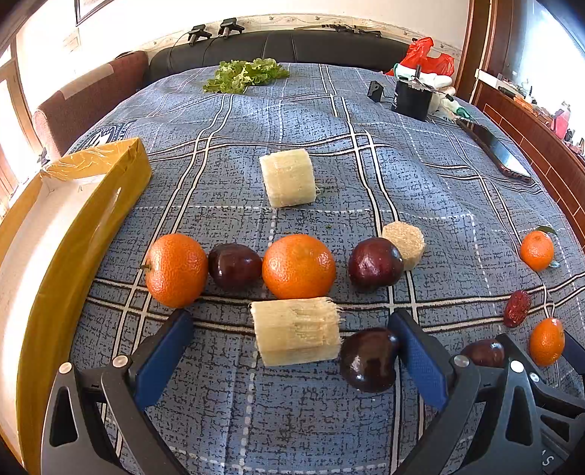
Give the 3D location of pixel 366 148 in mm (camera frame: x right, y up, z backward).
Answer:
(64, 78, -183)

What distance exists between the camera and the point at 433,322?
106 mm

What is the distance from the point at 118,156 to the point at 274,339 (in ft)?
0.72

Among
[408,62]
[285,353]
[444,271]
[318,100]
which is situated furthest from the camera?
[408,62]

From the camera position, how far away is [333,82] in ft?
1.19

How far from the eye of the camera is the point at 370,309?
113mm

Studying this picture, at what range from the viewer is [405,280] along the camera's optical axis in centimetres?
12.4

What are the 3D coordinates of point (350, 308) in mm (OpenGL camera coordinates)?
(30, -37, -114)

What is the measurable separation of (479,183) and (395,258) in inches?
7.14

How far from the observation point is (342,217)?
154 mm

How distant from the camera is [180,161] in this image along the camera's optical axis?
19.7cm

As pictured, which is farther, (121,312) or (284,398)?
(121,312)

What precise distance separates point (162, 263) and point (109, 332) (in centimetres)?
6.7

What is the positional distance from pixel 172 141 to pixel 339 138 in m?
0.18

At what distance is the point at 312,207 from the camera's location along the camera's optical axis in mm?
159

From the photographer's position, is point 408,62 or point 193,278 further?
point 408,62

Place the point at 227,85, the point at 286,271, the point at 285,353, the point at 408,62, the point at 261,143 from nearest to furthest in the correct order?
1. the point at 285,353
2. the point at 286,271
3. the point at 261,143
4. the point at 227,85
5. the point at 408,62

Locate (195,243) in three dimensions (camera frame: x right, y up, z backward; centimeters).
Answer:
(-4.8, -0.3, -10.8)

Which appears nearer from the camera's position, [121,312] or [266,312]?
[266,312]

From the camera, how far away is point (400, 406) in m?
0.08

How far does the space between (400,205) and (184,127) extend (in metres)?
0.25

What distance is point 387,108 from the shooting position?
0.29m

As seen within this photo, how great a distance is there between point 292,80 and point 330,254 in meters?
0.41
